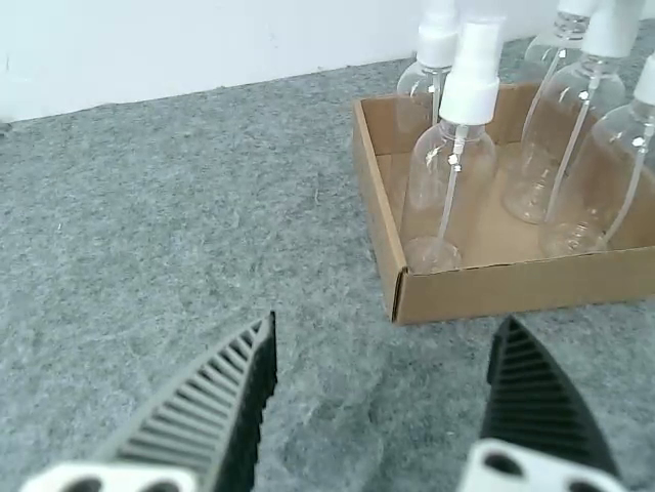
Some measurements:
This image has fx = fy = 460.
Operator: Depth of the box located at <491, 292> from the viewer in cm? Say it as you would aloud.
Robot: Twenty-three centimetres.
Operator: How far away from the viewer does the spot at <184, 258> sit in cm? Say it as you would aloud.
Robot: Twenty-eight centimetres.
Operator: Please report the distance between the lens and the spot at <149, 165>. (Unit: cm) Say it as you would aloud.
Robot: Thirty-five centimetres.
